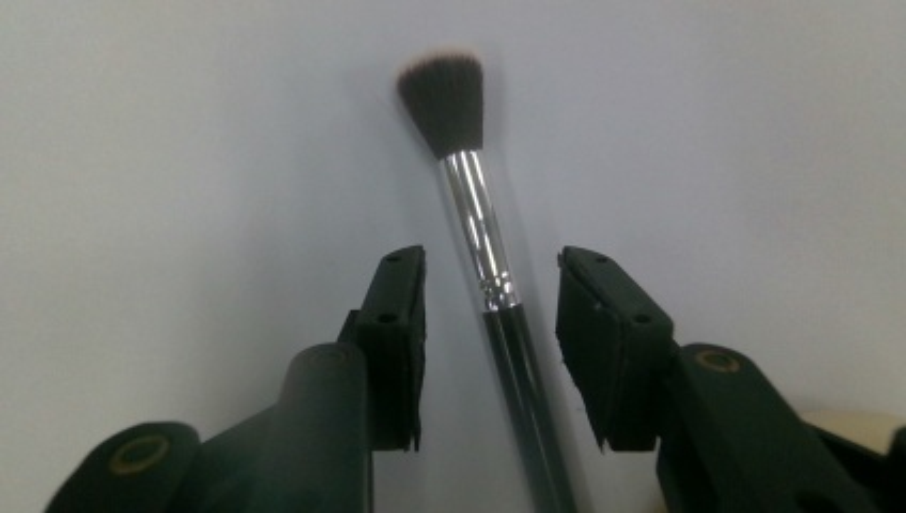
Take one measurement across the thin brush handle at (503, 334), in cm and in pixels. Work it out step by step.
Physical span ≈ 1.0 cm
Endpoints: (491, 338), (526, 329)
Span in pixels = √((526 − 491)² + (338 − 329)²) = 36 px
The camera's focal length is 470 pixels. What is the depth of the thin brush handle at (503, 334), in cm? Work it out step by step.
Distance from the camera = focal length × physical span ÷ span in pixels = 470 × 1.0 ÷ 36 = 13.1 cm
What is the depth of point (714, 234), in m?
0.136
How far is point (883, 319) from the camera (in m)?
0.133
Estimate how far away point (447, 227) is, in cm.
14.1
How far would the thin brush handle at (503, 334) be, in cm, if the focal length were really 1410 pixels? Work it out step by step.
Distance from the camera = focal length × physical span ÷ span in pixels = 1410 × 1.0 ÷ 36 = 39.2 cm
